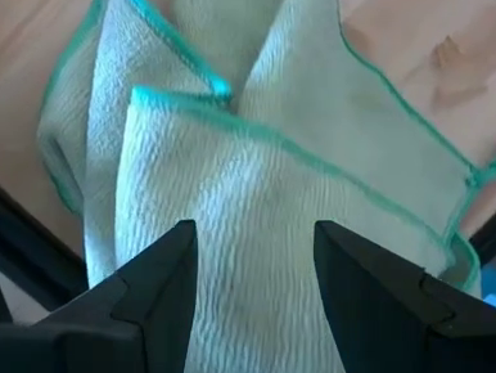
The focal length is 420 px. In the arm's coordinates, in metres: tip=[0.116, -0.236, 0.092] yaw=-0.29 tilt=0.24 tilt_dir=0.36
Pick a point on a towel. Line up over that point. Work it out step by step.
Towel: pixel (257, 154)
Going straight down, the gripper lands at: (225, 195)
Error right in the image ≈ 0.013 m
Error up in the image ≈ 0.013 m
Image right, in the arm's axes = (cos(yaw), sin(yaw)) = (cos(-0.29), sin(-0.29)) = (0.958, -0.286)
Image up, in the arm's axes = (-sin(yaw), cos(yaw)) = (0.286, 0.958)
Move = error right · image right + error up · image up = 0.013 · (0.958, -0.286) + 0.013 · (0.286, 0.958) = (0.016, 0.009) m
Goal = tip + move = (0.116, -0.236) + (0.016, 0.009) = (0.132, -0.227) m
Length of the move = √(0.016² + 0.009²) = 0.018 m
Lined up to begin with (within 0.02 m)? 0.018 < 0.02, so yes
